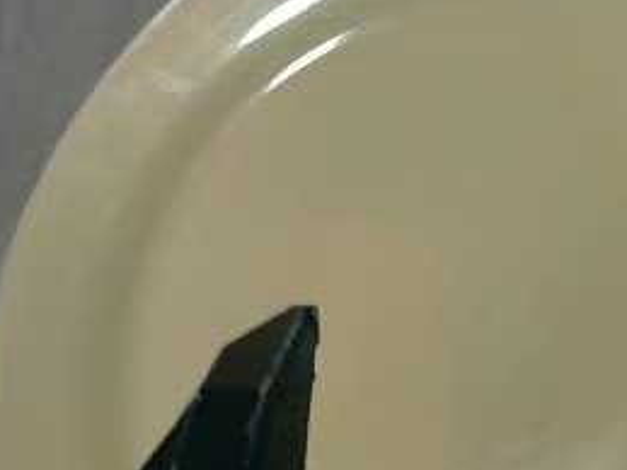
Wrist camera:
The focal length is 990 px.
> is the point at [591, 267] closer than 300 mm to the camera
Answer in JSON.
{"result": true}
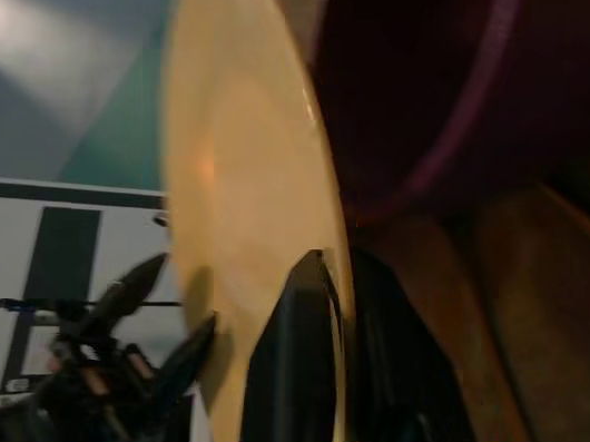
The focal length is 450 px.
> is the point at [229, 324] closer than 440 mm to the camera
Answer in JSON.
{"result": true}
